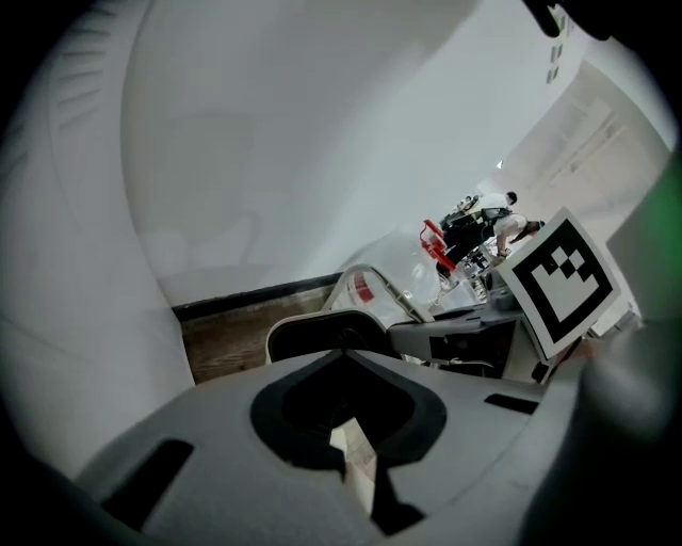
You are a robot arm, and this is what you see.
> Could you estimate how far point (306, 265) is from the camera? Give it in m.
About 0.534 metres
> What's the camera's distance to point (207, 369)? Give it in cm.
About 36.6 centimetres
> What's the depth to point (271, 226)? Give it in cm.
About 31.0 centimetres
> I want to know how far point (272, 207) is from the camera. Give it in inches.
About 10.7 inches
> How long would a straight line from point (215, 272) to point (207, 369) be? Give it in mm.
About 324 millimetres
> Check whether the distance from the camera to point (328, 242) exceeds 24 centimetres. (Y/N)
Y
